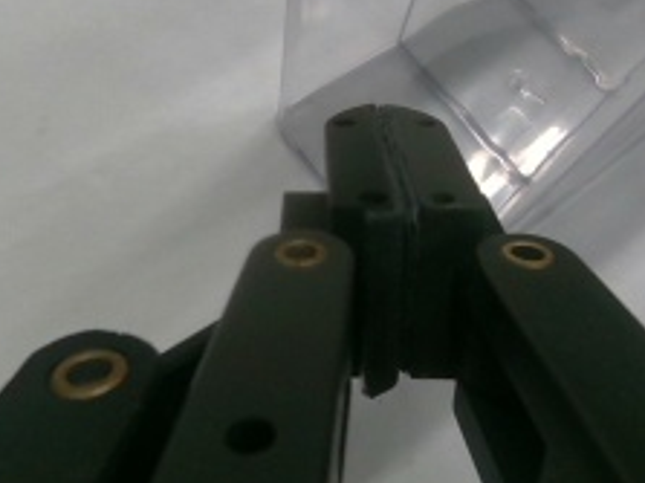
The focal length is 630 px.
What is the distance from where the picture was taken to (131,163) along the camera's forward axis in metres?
0.143

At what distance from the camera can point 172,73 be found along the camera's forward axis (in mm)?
153

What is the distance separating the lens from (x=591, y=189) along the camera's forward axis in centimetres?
15.6

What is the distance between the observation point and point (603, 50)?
0.174 meters

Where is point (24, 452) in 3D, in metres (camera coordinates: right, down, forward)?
(-0.026, 0.019, 0.056)

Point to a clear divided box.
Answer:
(530, 33)

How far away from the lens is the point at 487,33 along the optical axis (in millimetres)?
173

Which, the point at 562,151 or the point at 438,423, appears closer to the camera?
the point at 438,423

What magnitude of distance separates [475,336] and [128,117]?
0.333 feet

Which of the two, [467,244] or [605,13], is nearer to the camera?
[467,244]

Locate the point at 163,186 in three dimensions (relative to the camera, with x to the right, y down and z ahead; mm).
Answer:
(-36, -13, 142)

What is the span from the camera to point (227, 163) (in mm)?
146

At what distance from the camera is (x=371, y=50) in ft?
0.543

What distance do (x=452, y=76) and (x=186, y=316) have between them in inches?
3.67

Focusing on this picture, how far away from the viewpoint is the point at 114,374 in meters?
0.065

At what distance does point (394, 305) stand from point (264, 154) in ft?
0.234

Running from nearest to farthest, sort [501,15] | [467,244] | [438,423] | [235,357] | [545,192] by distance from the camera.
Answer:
[235,357] → [467,244] → [438,423] → [545,192] → [501,15]

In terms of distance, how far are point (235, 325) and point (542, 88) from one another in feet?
0.427
